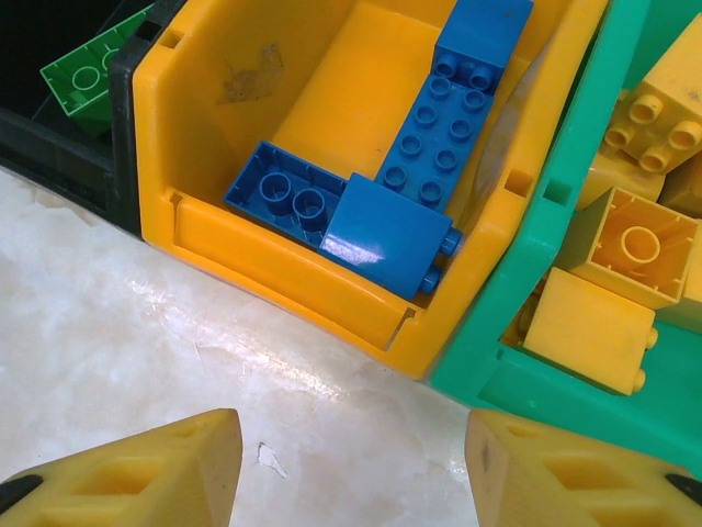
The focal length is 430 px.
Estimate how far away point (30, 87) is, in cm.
21.4
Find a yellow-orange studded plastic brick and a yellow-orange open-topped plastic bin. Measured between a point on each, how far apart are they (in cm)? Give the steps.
Yellow-orange studded plastic brick: at (627, 244), depth ≈ 15.1 cm
Yellow-orange open-topped plastic bin: at (315, 77), depth ≈ 21.8 cm
Difference in the image plane ≈ 14.6 cm
Depth difference = 21.8 - 15.1 = 6.7 cm
Total distance = √(difference in the image plane² + depth difference²) = √(14.6² + 6.7²) = 16.1 cm
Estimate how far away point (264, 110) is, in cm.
19.0
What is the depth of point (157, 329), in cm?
19.1
